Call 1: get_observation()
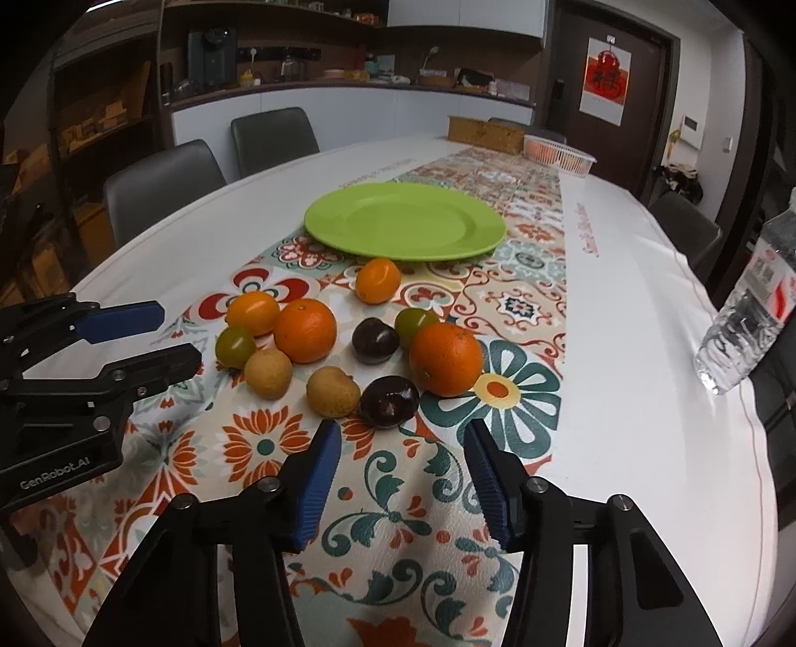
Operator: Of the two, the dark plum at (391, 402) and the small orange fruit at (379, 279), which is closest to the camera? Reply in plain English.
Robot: The dark plum is nearer.
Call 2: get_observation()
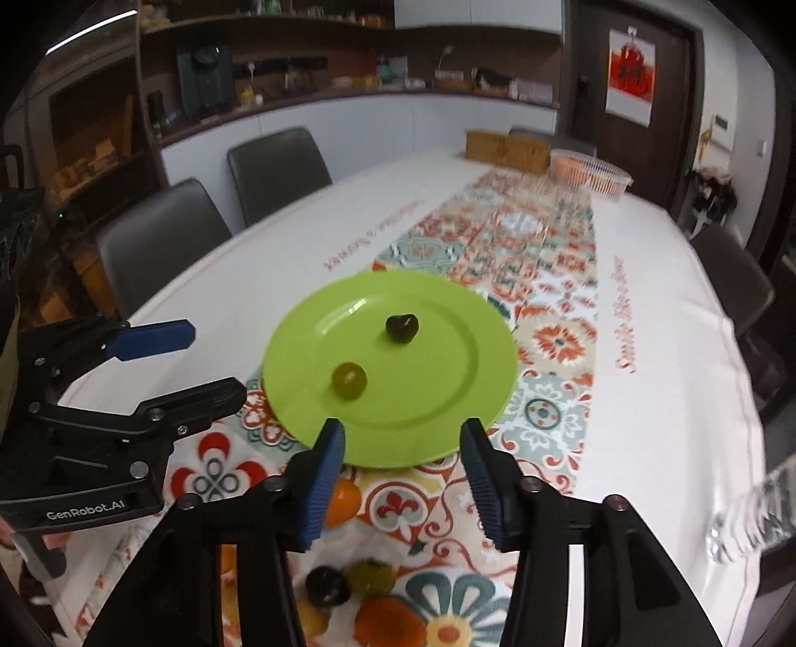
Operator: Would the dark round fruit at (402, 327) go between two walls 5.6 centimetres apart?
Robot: yes
